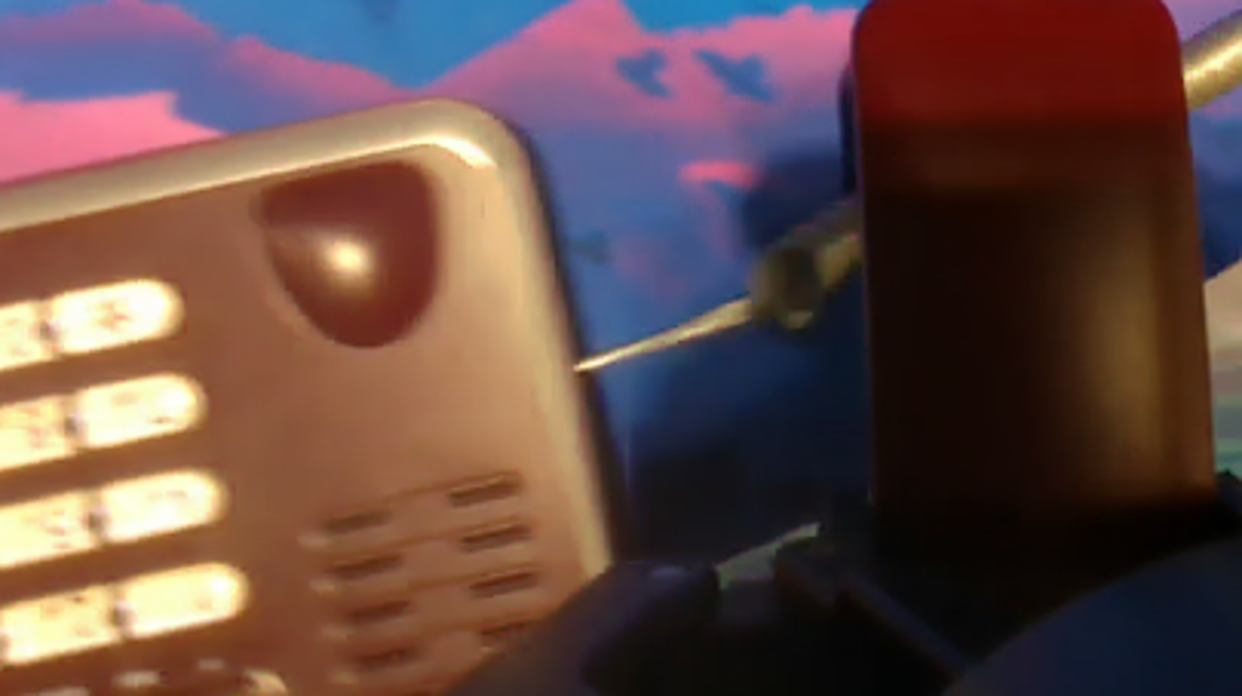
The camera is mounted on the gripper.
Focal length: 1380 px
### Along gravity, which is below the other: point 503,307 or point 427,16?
point 427,16

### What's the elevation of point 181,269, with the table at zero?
2.9 cm

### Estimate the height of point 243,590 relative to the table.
4.1 cm

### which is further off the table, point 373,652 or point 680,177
point 373,652

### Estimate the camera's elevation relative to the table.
29.1 cm

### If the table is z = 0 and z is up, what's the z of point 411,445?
3.6 cm

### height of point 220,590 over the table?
4.1 cm

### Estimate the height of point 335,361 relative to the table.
3.3 cm

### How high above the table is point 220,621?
4.2 cm

